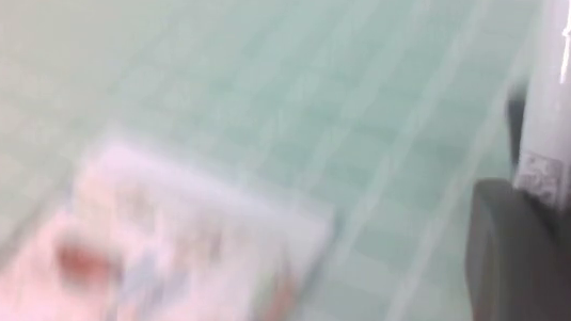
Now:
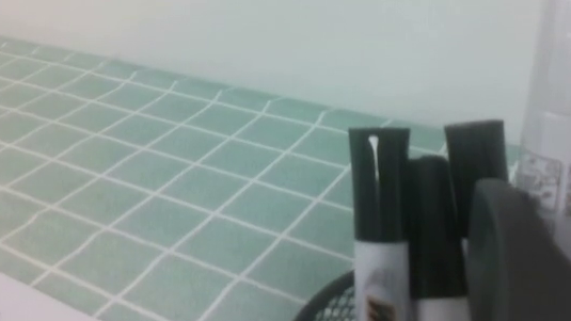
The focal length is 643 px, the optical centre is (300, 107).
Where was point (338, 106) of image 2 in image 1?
out of view
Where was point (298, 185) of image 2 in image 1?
[416, 59]
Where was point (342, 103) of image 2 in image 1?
out of view
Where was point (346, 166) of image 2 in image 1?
[455, 37]
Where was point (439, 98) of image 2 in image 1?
out of view
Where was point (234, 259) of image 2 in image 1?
[378, 130]
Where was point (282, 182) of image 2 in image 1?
[402, 58]
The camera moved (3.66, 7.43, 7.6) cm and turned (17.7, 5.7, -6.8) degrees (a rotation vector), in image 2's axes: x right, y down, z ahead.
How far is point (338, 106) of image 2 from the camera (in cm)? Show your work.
Match in image 1: out of view, so can't triangulate
Estimated depth ≈ 51.5 cm
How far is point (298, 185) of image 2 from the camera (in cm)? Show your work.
Match in image 1: (416, 59)
Lens distortion: small
Without the rotation = (416, 59) rotated by (-17.7, -5.7, 6.8) degrees = (346, 270)
Shift in y = 270 − 185 = 85 px
Pixels from centre = 270 − 107 = 163 px
Depth = (focal length × move down − pixels from centre × move ahead) ÷ shift = (643 × 7.43 − 163 × 7.6) ÷ 85 = (4777.49 − 1238.8) ÷ 85 = 3538.69 ÷ 85 = 41.6 cm
